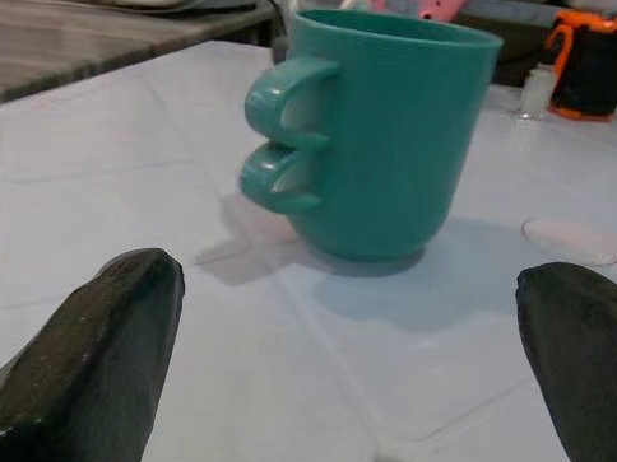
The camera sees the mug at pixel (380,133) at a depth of 18.1 centimetres.
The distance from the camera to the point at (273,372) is 16.3 centimetres.
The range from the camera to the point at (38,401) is 5.5 centimetres.
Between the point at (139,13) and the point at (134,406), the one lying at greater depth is the point at (139,13).
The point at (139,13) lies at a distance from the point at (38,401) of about 78.0 centimetres.
